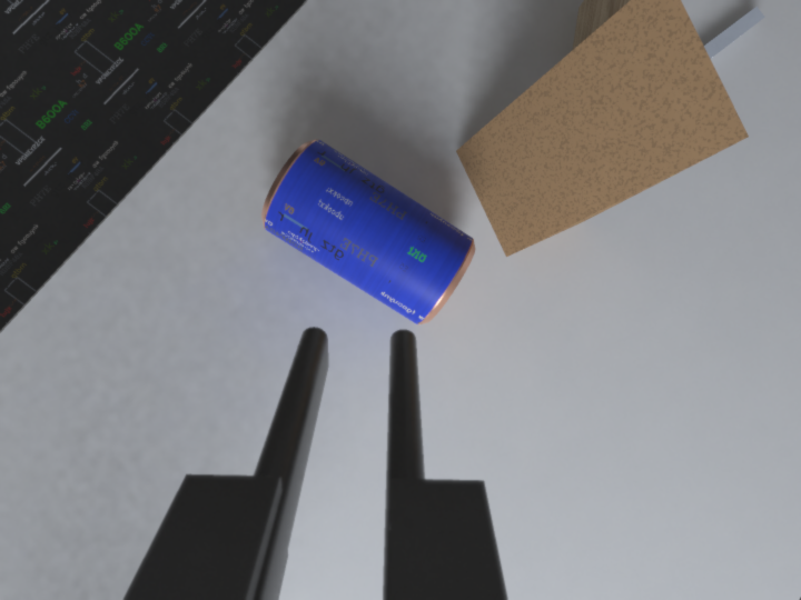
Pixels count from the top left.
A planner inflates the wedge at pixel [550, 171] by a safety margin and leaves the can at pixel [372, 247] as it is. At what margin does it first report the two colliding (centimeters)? 3.9 centimeters
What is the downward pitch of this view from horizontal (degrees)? 80 deg
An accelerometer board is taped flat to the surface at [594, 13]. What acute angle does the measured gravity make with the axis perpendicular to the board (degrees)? 90 deg
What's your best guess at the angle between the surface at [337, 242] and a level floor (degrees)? 40 deg
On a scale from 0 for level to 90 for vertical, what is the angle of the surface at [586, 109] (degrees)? 66 deg
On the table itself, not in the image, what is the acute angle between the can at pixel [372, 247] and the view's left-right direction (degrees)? 31 deg
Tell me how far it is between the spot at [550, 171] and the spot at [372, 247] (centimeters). 12.5 centimeters
